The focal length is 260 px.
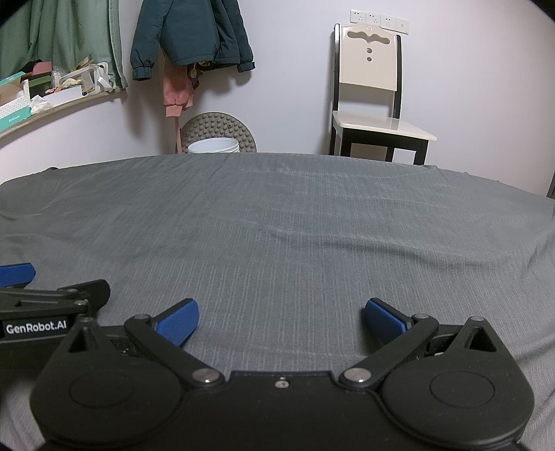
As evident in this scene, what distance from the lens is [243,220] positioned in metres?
0.265

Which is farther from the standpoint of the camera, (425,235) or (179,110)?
(179,110)

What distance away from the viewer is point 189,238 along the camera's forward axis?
0.238m

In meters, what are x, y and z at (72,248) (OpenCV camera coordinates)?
(-0.236, 0.010, 0.219)

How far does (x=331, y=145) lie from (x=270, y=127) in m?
0.366

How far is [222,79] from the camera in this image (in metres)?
1.190

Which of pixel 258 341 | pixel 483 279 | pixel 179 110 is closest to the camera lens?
pixel 258 341

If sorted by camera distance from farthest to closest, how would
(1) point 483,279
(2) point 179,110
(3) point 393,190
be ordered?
(2) point 179,110, (3) point 393,190, (1) point 483,279

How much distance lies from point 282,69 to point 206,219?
1.257 m

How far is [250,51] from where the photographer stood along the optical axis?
103.0 centimetres

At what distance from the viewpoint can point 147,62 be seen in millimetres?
668

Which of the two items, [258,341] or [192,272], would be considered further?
[192,272]

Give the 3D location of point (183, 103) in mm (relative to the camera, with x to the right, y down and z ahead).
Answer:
(-487, -670, 1073)

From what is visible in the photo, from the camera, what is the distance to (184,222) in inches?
10.27

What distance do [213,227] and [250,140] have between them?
128.7 centimetres

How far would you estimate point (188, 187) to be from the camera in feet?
1.076

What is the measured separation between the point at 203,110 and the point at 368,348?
1.489 meters

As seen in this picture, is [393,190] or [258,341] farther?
[393,190]

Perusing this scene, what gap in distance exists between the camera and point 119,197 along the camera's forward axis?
31.1 cm

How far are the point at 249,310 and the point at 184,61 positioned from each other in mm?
995

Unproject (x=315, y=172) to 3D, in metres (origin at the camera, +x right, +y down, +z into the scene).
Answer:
(0.048, -0.100, 0.372)

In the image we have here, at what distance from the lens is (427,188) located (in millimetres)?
348

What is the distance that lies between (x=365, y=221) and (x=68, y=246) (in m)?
0.341
